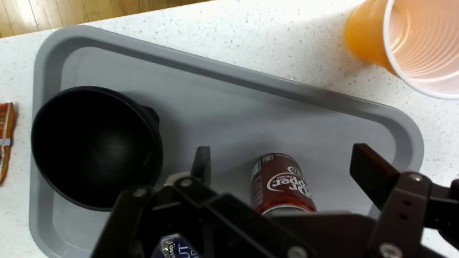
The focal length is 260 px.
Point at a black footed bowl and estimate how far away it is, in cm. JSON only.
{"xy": [97, 151], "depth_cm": 28.7}
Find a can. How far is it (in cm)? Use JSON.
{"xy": [281, 182], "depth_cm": 22.6}
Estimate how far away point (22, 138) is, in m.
0.32
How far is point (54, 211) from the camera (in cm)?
33.7
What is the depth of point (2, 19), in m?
1.15
